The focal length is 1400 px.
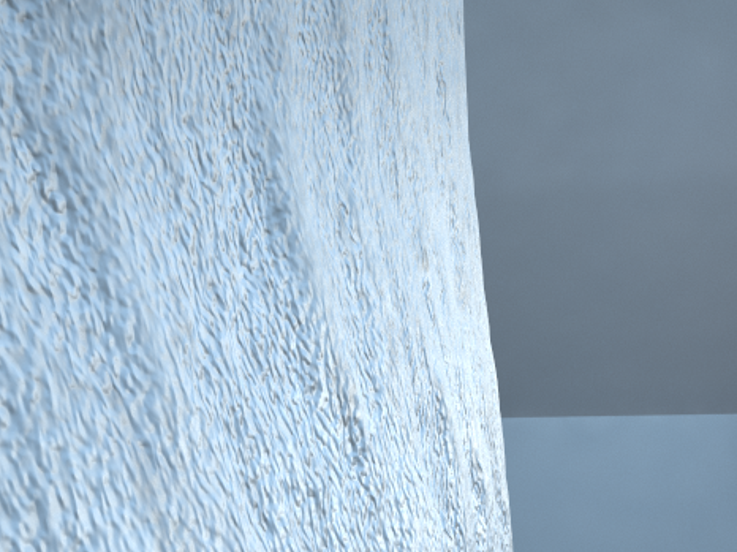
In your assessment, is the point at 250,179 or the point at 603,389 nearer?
the point at 250,179

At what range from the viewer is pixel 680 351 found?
569 centimetres

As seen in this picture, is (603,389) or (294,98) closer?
(294,98)

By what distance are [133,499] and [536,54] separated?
490cm

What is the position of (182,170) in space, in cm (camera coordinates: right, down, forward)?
(-3, -2, 26)

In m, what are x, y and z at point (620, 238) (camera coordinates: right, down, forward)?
(0.96, -0.14, 5.41)

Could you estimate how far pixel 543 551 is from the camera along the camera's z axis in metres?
5.87

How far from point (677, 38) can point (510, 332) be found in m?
1.37

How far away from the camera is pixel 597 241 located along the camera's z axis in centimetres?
542

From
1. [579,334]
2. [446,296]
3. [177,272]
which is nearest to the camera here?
[177,272]

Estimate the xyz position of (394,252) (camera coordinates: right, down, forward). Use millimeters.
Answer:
(7, -6, 390)

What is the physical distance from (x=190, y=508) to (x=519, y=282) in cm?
537

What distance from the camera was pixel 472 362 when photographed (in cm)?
50

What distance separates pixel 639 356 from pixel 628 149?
962 mm

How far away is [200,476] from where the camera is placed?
22 cm

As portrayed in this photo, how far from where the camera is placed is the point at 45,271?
0.20 m

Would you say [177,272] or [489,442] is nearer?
[177,272]

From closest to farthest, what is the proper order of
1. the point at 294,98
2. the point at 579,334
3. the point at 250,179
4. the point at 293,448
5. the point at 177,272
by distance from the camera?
the point at 177,272
the point at 293,448
the point at 250,179
the point at 294,98
the point at 579,334

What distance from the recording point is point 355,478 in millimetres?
305

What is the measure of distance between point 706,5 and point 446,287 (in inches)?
182

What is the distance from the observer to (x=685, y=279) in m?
5.50

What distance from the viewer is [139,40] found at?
0.84 ft

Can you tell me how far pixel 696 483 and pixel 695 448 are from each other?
14 centimetres
